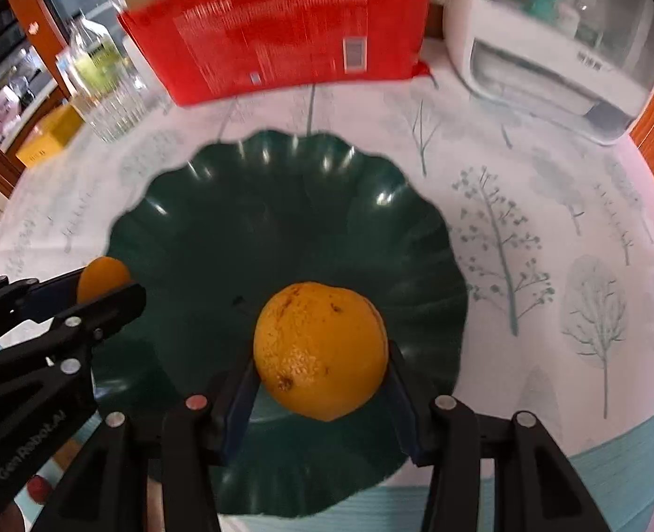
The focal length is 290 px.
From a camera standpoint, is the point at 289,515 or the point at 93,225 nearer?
the point at 289,515

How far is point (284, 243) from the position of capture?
0.17 m

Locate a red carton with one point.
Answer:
(281, 19)

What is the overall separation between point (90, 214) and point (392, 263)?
29.1 centimetres

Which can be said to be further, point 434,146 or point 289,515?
point 434,146

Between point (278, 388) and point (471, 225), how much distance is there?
160 millimetres

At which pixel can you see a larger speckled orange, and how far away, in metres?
(319,348), 0.091 metres

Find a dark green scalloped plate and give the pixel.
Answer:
(225, 212)

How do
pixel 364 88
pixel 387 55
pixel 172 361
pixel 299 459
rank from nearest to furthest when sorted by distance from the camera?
pixel 299 459 → pixel 172 361 → pixel 387 55 → pixel 364 88

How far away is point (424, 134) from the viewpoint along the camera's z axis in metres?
0.21

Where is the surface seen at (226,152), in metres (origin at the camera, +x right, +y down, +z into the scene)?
(-0.074, -0.085, 0.192)

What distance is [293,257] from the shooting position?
0.17 m

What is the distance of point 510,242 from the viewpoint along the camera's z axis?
0.17 m

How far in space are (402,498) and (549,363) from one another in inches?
4.83

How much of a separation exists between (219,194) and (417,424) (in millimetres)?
186

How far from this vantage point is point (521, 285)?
0.517 feet

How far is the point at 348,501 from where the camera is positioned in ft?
0.39

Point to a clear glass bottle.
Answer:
(103, 85)

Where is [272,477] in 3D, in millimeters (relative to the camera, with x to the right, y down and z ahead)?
(-27, 107, 115)

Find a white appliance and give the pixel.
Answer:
(553, 57)

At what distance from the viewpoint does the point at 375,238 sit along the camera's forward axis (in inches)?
6.59

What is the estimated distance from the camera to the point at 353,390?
0.303 ft
